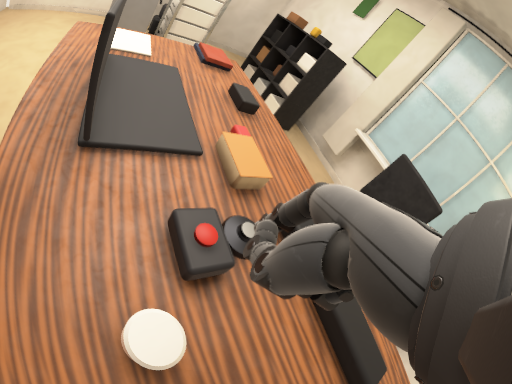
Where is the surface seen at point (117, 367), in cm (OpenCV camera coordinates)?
(-18.9, 24.0, 21.3)

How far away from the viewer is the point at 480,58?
1220 millimetres

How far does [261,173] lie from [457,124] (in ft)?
7.25

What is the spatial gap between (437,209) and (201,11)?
2977mm

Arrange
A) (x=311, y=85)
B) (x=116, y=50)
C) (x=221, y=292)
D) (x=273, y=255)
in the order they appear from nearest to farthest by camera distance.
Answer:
(x=273, y=255) < (x=221, y=292) < (x=116, y=50) < (x=311, y=85)

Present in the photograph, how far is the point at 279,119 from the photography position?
8.556 ft

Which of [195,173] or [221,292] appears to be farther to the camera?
[195,173]

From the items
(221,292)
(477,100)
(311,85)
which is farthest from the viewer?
(311,85)

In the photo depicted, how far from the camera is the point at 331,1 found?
2.60 m

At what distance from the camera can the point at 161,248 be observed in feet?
1.21

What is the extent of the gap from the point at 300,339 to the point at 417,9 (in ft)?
10.97

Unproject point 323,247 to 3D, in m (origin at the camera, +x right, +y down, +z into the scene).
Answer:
(0.025, 0.021, 0.083)

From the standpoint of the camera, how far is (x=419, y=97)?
1828 mm

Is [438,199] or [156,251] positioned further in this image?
[438,199]

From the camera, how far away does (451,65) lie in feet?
4.89

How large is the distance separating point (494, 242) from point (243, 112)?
2.845ft

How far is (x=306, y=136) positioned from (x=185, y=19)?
2.15 m

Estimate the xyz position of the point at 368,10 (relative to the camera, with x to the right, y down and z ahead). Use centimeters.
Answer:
(148.8, -240.0, 215.4)

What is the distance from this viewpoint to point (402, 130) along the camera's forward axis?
201.1cm

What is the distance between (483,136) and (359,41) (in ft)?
6.29

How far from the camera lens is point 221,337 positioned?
0.33 meters

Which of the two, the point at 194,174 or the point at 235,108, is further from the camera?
the point at 235,108

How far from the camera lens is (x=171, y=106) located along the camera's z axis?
1.929 ft
